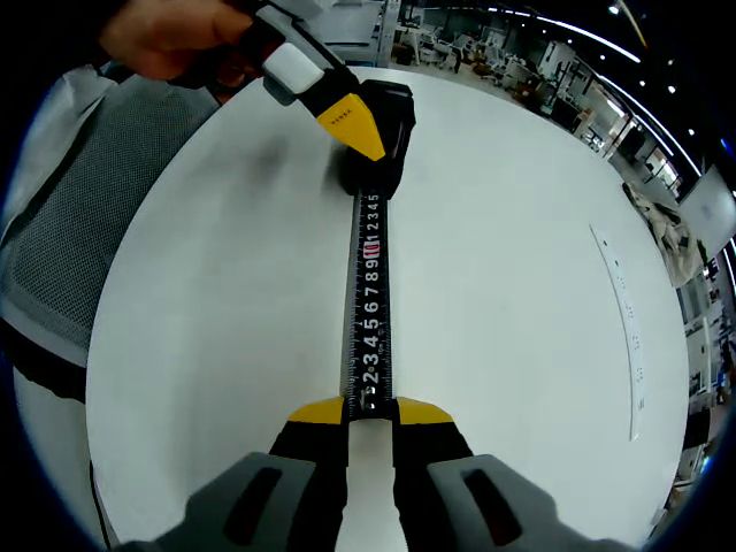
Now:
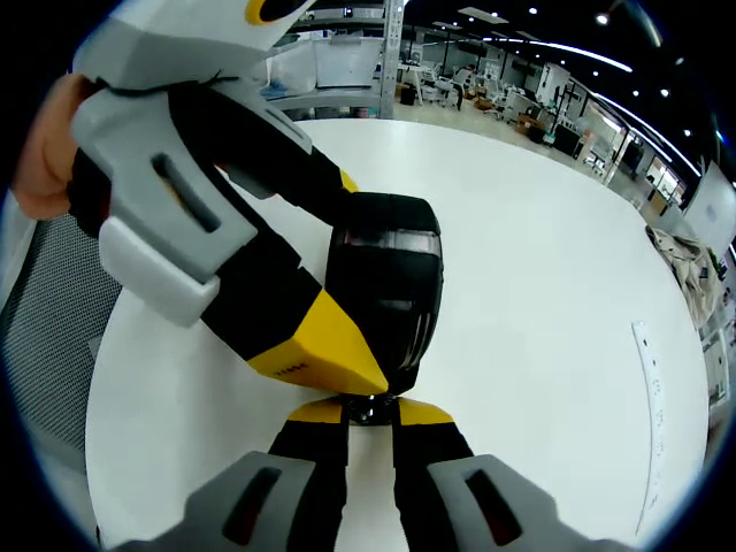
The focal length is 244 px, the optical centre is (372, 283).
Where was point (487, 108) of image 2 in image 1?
[485, 74]
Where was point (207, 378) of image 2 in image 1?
[244, 201]
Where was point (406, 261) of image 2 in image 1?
[390, 96]
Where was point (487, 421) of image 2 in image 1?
[453, 229]
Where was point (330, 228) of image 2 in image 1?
hidden
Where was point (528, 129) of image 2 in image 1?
[525, 97]
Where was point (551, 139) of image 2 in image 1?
[548, 110]
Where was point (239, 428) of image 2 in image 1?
[267, 225]
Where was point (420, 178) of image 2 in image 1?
hidden
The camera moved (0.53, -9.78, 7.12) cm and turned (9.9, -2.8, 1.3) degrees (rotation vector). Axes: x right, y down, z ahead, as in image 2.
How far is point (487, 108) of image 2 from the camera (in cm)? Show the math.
In image 1: (485, 74)
Lens distortion: too large to triangulate
Estimated depth ≈ 325.0 cm
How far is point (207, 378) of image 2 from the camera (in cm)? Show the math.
In image 1: (244, 201)
Lens distortion: too large to triangulate
Estimated depth ≈ 12.4 cm
